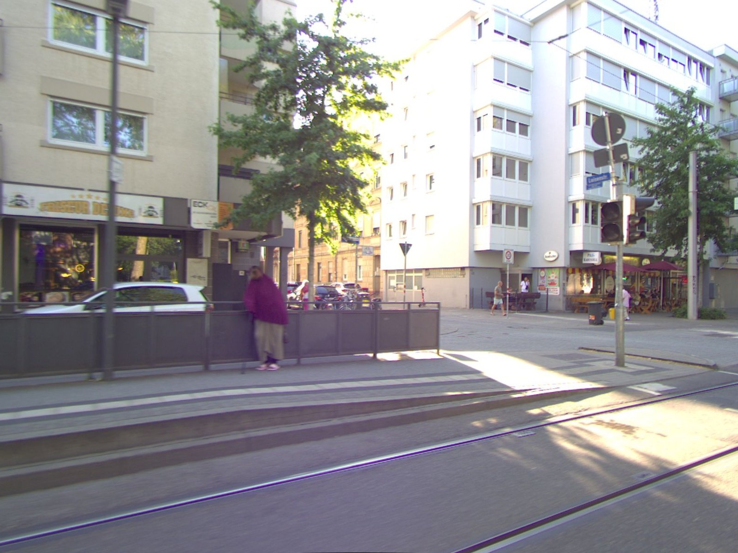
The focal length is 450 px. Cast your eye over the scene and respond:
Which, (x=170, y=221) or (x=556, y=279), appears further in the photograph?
(x=556, y=279)

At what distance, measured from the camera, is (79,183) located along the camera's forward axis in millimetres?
13034

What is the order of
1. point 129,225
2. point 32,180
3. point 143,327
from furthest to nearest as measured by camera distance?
1. point 129,225
2. point 32,180
3. point 143,327

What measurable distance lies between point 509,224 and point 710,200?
963 centimetres

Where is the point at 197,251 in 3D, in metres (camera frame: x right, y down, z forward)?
(-5.48, -0.77, 14.41)

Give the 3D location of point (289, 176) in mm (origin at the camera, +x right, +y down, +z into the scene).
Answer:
(-1878, -2269, 10671)

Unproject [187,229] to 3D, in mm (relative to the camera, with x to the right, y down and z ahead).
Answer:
(-5860, -1475, 14599)

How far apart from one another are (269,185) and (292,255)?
38946 mm

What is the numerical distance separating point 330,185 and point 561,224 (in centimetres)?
1877

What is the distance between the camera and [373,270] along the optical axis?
36.8 meters

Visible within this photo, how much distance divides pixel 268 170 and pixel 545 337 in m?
8.60

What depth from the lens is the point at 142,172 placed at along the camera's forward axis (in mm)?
13892

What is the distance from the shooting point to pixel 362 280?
37.7 m

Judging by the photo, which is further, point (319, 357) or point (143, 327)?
point (319, 357)

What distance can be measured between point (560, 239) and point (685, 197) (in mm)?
6046

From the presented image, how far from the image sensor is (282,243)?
2008 cm

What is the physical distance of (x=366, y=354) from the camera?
790 cm

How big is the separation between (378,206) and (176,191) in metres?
22.3

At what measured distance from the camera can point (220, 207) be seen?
1348cm

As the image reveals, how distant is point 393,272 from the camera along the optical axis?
3405 cm

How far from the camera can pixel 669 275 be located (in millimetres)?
35531

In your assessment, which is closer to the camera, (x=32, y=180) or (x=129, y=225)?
(x=32, y=180)

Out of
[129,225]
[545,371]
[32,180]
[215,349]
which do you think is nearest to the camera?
[215,349]
